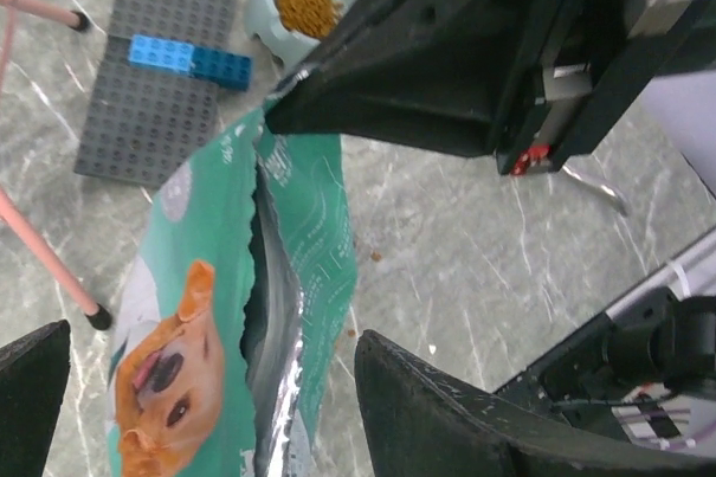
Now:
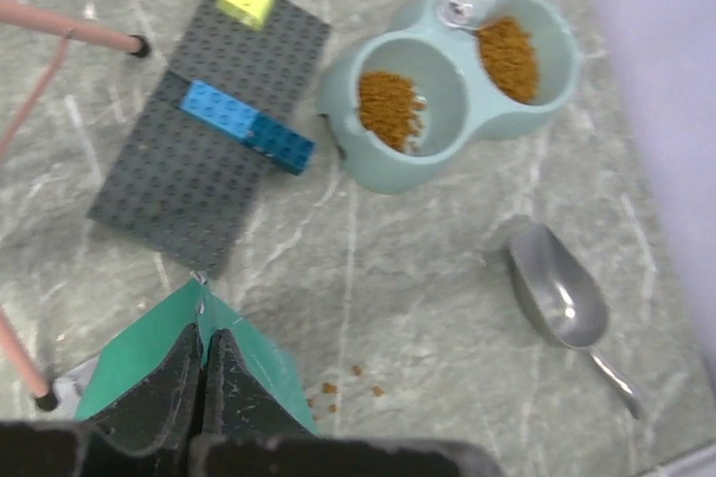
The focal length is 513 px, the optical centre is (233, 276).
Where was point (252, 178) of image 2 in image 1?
[206, 102]
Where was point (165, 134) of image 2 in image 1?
[121, 87]
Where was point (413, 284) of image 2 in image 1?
[380, 157]
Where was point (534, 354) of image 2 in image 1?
[514, 189]
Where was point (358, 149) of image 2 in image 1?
[290, 51]
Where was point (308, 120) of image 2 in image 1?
[243, 46]
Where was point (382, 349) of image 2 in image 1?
[369, 220]
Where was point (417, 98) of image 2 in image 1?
[333, 1]
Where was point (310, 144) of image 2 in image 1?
[248, 60]
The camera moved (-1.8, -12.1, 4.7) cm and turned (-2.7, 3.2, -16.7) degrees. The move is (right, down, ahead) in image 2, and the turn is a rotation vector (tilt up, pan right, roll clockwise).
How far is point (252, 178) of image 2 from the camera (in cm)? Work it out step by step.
In image 1: (206, 102)
Lens distortion: small
With the camera's turn undone = (206, 102) rotated by (2.7, -3.2, 16.7) degrees = (233, 70)
Parallax in y = 70 − 178 = -108 px
Pixels from centre = 70 − 276 = -206 px
Depth = (focal length × move down − pixels from centre × move ahead) / parallax = (513 × (-12.1) − (-206) × 4.7) / (-108) = (-6207.3 − (-968.2)) / (-108) = -5239.1 / (-108) = 48.5 cm
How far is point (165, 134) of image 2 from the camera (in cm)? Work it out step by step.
In image 1: (121, 87)
Lens distortion: small
With the camera's turn undone = (121, 87) rotated by (2.7, -3.2, 16.7) degrees = (153, 28)
Parallax in y = 28 − 134 = -106 px
Pixels from centre = 28 − 276 = -248 px
Depth = (focal length × move down − pixels from centre × move ahead) / parallax = (513 × (-12.1) − (-248) × 4.7) / (-106) = (-6207.3 − (-1165.6)) / (-106) = -5041.7 / (-106) = 47.6 cm
